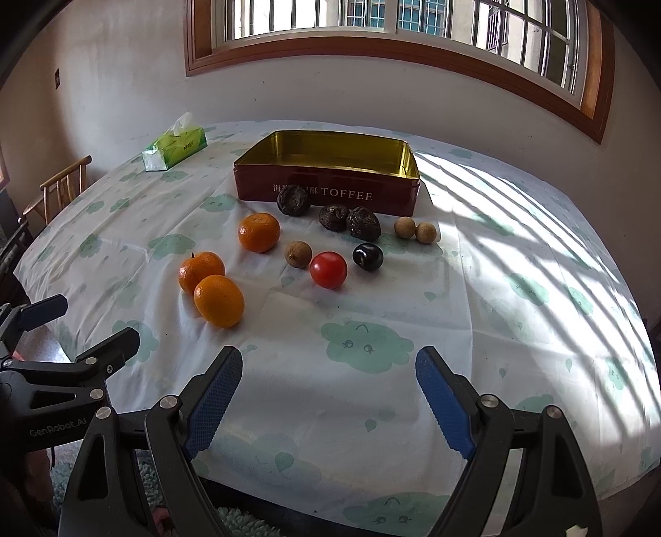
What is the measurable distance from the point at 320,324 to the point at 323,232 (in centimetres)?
11.4

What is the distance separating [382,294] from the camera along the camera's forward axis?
0.698 ft

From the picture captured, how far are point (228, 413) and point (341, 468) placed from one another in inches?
3.14

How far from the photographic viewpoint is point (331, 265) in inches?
7.91

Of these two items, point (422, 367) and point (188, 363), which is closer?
point (422, 367)

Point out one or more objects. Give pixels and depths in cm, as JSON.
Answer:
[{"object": "dark plum", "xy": [367, 256], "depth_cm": 21.9}, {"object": "red tomato", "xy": [329, 269], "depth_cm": 20.0}, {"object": "brown longan", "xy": [298, 254], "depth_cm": 21.7}, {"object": "empty red toffee tin", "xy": [326, 192], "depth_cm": 29.0}]

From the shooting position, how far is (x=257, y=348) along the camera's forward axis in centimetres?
17.5

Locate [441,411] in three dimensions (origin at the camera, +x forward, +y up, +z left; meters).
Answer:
(0.081, -0.050, -0.043)

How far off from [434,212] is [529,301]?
0.17 m

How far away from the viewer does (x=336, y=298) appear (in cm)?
20.9

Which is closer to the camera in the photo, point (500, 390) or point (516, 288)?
point (500, 390)

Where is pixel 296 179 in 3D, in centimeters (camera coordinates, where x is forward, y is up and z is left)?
(28.3, 11.9, 3.8)

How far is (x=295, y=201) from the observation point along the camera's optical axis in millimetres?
275

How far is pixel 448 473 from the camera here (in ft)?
0.38

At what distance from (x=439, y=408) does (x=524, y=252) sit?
0.971ft

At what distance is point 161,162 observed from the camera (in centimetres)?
40.4

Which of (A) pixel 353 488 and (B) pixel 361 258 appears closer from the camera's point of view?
(A) pixel 353 488

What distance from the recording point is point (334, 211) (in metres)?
0.26
